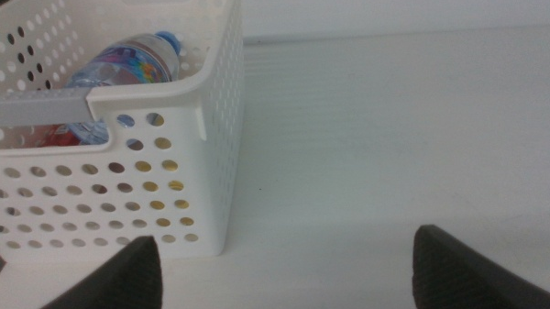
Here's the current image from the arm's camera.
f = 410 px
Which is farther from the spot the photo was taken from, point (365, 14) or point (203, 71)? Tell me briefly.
Point (365, 14) is further.
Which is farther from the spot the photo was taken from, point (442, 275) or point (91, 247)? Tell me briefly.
Point (91, 247) is further.
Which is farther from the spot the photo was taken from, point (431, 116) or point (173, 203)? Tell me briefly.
Point (431, 116) is further.
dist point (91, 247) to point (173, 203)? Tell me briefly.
Roughly 80 millimeters in a straight line.
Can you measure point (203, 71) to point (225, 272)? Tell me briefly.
They're about 145 millimeters apart.
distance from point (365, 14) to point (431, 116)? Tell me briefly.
roughly 219 millimeters
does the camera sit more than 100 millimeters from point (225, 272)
yes
